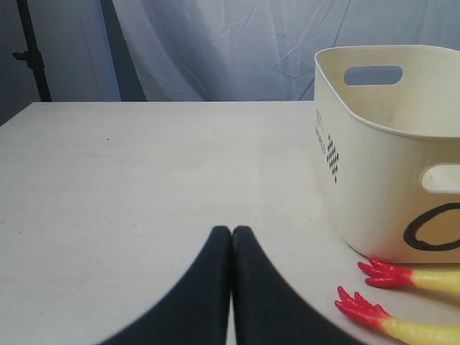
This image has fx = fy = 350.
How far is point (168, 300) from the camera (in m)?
0.073
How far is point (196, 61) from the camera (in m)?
0.853
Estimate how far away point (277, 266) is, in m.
0.345
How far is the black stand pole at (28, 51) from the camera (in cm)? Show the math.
Real size ≈ 5.3 cm
Edges: (14, 56), (37, 49)
Size in pixels = sqrt((37 - 14)^2 + (56 - 49)^2) = 24 px
Distance = focal length * real size / size in pixels = 350 * 5.3 / 24 = 77.3 cm
